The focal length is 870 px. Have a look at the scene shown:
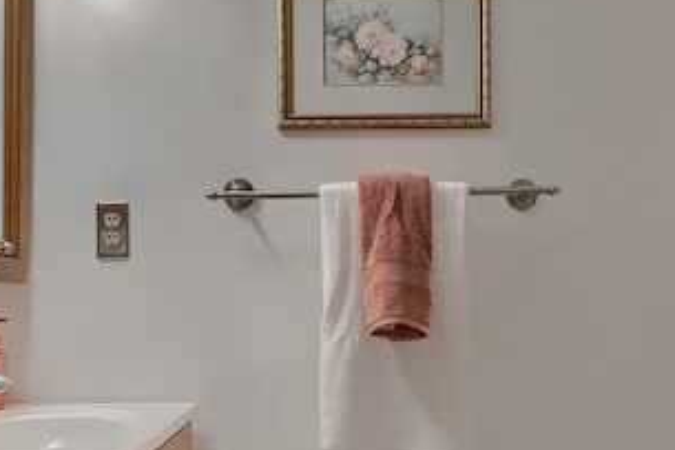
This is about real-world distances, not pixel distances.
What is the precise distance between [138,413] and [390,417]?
509mm

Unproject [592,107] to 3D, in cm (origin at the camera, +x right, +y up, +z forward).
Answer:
(55, 25, 191)

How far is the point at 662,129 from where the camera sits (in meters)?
1.91

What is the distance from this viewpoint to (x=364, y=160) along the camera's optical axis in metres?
1.90

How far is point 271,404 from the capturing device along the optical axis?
73.1 inches

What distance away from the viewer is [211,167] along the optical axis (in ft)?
6.25

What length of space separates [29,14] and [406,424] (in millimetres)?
1191

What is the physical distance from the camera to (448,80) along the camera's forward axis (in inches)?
75.1

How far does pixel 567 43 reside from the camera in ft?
6.30

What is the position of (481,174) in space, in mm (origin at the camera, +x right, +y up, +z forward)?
(310, 107, 1895)

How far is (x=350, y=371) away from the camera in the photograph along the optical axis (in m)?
1.72

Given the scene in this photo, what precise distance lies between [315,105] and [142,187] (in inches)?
16.4

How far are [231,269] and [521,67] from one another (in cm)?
76

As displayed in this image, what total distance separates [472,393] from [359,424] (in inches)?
10.2

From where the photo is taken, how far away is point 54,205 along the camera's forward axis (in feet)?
6.22

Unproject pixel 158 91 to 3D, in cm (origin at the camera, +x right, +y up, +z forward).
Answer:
(-39, 29, 192)

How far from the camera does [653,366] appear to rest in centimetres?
186

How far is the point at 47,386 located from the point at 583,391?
1.16 meters
